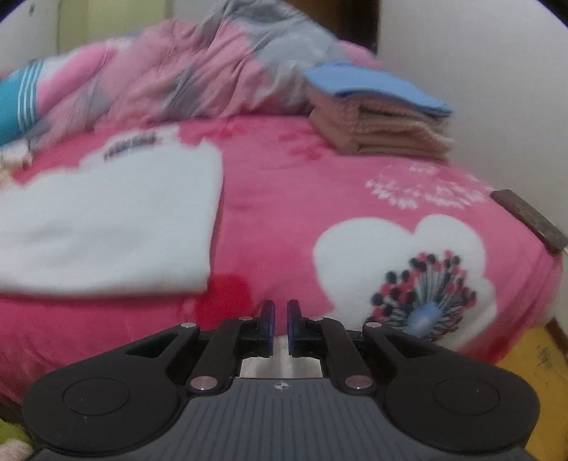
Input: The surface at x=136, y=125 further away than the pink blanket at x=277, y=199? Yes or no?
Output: Yes.
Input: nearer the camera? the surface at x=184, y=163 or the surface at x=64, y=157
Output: The surface at x=184, y=163.
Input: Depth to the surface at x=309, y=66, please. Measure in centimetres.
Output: About 56.7 cm.
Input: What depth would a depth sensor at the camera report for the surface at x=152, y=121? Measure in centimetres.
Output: About 58.1 cm.
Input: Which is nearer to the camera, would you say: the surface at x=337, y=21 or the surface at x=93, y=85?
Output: The surface at x=93, y=85.
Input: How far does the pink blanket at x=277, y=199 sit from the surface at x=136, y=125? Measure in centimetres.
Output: About 56.0 cm.
